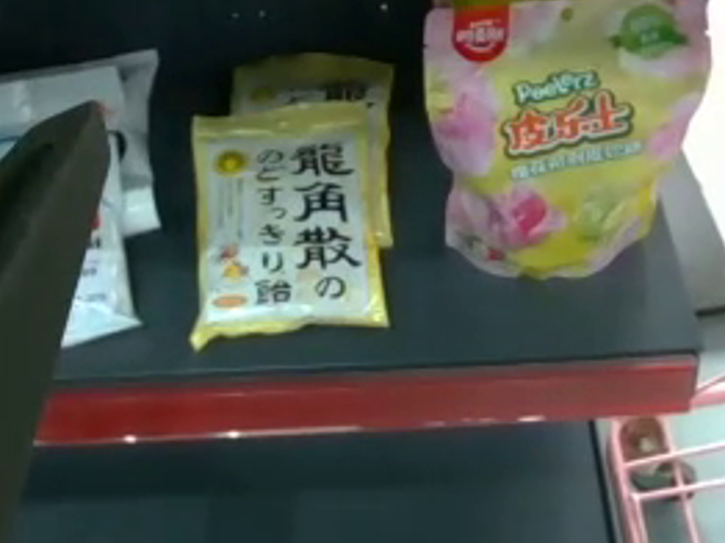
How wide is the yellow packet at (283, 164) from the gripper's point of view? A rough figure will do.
12 centimetres

